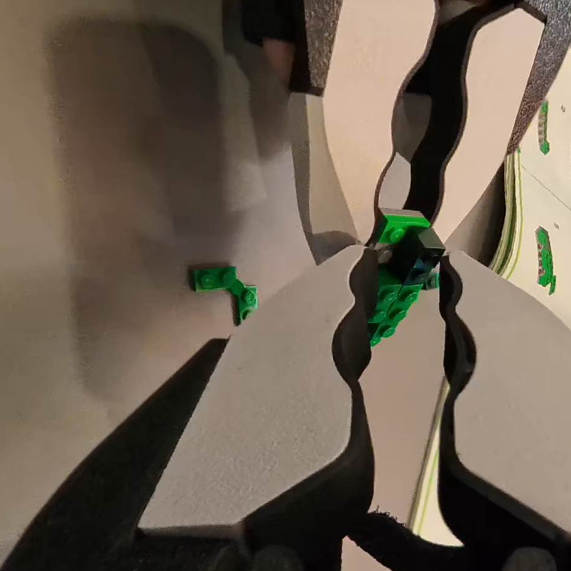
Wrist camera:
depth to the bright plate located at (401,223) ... 139 millimeters
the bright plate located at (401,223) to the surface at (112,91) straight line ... 105 millimeters
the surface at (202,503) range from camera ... 70 millimeters
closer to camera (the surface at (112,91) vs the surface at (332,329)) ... the surface at (332,329)
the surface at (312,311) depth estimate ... 102 millimeters
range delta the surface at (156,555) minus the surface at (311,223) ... -77 millimeters
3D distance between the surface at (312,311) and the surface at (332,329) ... 7 millimeters
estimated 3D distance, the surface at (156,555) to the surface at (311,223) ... 95 millimeters
